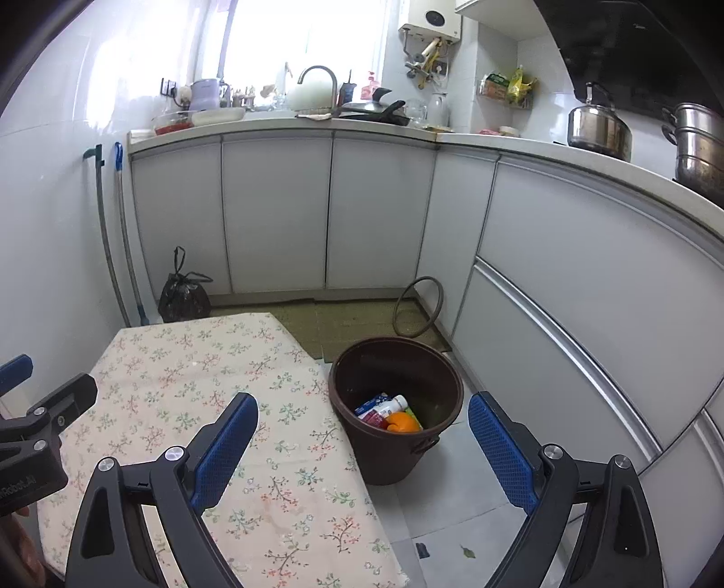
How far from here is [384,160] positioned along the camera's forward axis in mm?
917

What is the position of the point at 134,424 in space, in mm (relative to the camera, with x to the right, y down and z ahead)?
(-431, 199, 362)

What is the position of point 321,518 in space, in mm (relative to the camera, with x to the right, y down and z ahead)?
(-59, 275, 309)

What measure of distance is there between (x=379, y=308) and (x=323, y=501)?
3.167 ft

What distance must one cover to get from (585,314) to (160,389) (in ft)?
2.813

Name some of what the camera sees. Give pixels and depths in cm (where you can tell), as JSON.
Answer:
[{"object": "small leaf", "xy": [466, 552]}, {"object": "white bottle", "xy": [392, 406], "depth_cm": 60.3}, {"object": "floral cloth", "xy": [190, 407], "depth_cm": 42.7}, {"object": "tied black trash bag", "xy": [183, 294], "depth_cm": 85.4}, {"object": "dark ring", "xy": [416, 305]}, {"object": "brown bin", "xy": [396, 448], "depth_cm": 44.6}]

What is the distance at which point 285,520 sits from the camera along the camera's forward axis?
0.297 meters

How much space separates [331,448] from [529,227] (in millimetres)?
631

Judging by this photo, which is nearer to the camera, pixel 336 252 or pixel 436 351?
pixel 436 351

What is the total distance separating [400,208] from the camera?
1.041 metres

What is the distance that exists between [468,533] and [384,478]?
257 mm

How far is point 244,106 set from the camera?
3.527 feet

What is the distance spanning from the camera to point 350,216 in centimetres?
102.1

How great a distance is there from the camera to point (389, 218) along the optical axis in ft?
3.467

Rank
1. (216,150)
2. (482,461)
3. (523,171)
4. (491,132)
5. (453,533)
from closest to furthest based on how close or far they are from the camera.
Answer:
(453,533)
(523,171)
(482,461)
(216,150)
(491,132)

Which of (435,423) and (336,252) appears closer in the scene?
(435,423)

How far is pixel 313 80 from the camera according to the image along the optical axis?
92.7cm

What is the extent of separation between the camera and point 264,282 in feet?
3.602
